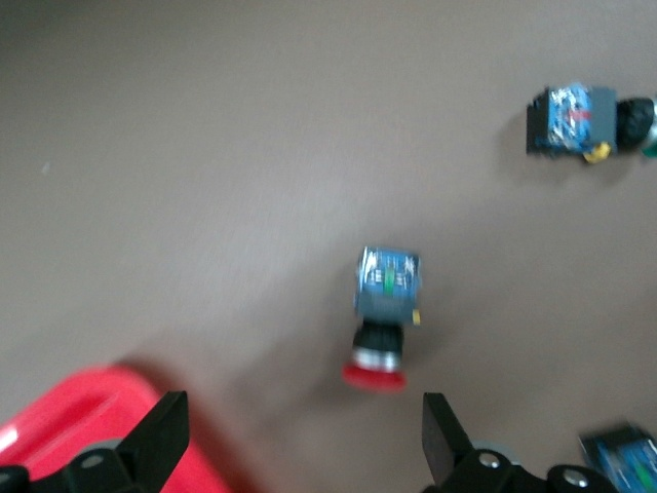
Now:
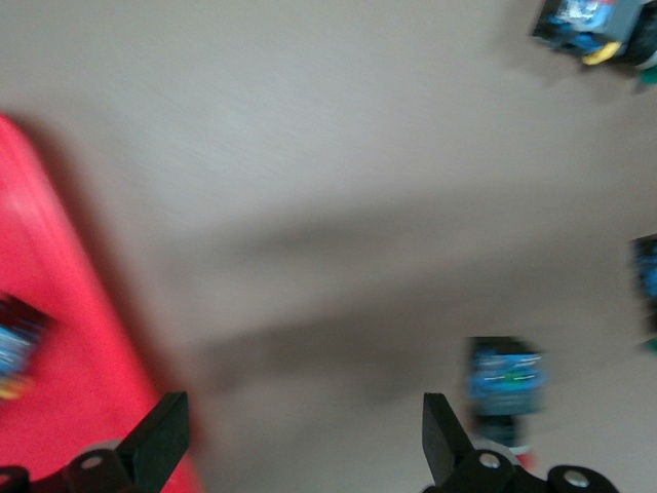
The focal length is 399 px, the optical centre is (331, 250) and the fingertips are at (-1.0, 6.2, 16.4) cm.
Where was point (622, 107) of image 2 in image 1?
[635, 181]
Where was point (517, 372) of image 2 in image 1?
[643, 468]
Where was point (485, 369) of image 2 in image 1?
[612, 468]
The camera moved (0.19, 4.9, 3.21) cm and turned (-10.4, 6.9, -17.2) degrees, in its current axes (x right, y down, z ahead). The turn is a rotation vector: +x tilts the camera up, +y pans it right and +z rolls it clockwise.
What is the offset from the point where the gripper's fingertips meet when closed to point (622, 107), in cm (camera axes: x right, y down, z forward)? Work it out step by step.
Same point in image 1: (635, 181)
Lens distortion: small
With the camera's turn undone = (635, 181) rotated by (10.4, -6.9, 17.2) degrees = (589, 196)
Shift in y = 196 − 107 = 89 px
Pixels from centre = 196 − 250 = -54 px
Depth = (focal length × move down − pixels from centre × move ahead) ÷ shift = (399 × 4.9 − (-54) × 3.21) ÷ 89 = (1955.1 − (-173.34)) ÷ 89 = 2128.44 ÷ 89 = 23.9 cm
Right of the camera ≈ 17.6 cm
Down from the camera ≈ -8.7 cm
From the fingertips = (right, down, depth) − fingertips = (17.6, -8.7, 23.9) − (-1.0, 6.2, 16.4) = (18.6, -14.9, 7.5) cm
If I closed now, would that point be between the fingertips? no
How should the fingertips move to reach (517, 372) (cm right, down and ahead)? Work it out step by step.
Same point in image 1: (643, 468)
Lens distortion: small
With the camera's turn undone = (643, 468) rotated by (10.4, -6.9, 17.2) degrees = (495, 433)
Shift in y = 433 − 372 = 61 px
Pixels from centre = 433 − 250 = 183 px
Depth = (focal length × move down − pixels from centre × move ahead) ÷ shift = (399 × 4.9 − 183 × 3.21) ÷ 61 = (1955.1 − 587.43) ÷ 61 = 1367.67 ÷ 61 = 22.4 cm
Right of the camera = (x − centre x) × depth ÷ focal length = (517 − 331) × 22.4 ÷ 399 = 10.4 cm
Down from the camera = (y − centre y) × depth ÷ focal length = (372 − 250) × 22.4 ÷ 399 = 6.8 cm
From the fingertips = (right, down, depth) − fingertips = (10.4, 6.8, 22.4) − (-1.0, 6.2, 16.4) = (11.4, 0.6, 6.0) cm
If I closed now, would that point be between the fingertips? no
